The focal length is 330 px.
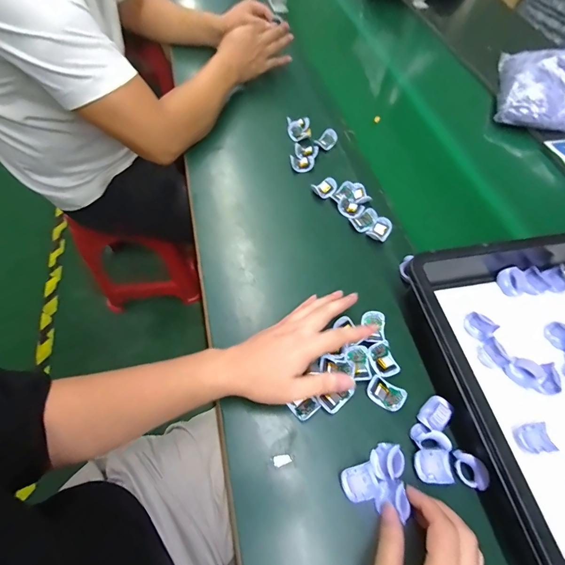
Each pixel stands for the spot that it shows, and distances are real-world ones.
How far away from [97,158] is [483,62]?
67.31 inches

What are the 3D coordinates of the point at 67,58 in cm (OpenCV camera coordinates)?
(-29.6, -30.9, 45.2)

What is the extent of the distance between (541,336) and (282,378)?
1.232 feet

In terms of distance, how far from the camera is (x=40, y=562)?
285mm

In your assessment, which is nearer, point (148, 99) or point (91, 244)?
point (148, 99)

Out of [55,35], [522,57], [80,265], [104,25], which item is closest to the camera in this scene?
[55,35]

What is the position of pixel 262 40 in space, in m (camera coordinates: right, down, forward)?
(-0.042, -0.510, 0.691)

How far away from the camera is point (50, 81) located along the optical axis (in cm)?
47.2

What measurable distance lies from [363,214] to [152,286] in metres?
0.870

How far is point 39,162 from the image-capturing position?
0.664 metres

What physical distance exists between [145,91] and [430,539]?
684 millimetres

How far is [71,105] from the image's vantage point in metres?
0.490

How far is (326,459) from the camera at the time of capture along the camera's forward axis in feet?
1.257

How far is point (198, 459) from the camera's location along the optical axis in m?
0.480

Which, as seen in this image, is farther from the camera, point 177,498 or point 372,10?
point 372,10

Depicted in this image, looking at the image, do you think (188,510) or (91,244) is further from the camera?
(91,244)

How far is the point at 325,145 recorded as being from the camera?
63.5cm

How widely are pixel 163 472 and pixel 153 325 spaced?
77.9cm

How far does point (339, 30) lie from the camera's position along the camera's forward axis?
125.8 centimetres

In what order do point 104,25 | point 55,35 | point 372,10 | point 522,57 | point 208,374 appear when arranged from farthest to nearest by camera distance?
point 372,10, point 522,57, point 104,25, point 55,35, point 208,374

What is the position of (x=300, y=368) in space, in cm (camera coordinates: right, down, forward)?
(2.0, 9.6, 36.6)

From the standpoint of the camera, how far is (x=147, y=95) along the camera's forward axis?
0.535 m

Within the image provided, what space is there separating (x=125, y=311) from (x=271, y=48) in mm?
952
